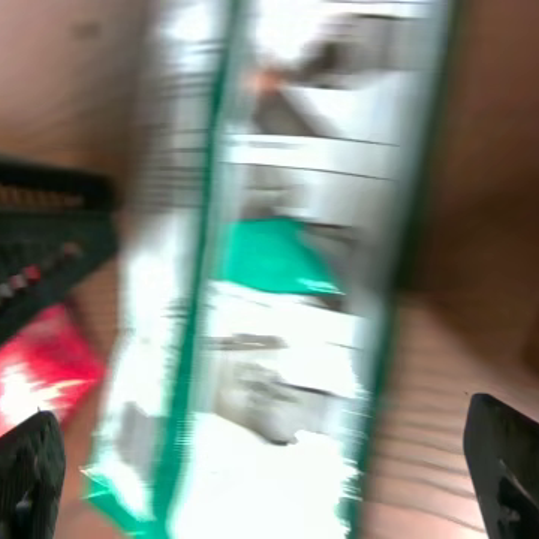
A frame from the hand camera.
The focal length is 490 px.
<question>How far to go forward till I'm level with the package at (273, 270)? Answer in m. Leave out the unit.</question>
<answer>0.059</answer>
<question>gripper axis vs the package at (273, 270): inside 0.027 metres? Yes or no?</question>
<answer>yes</answer>
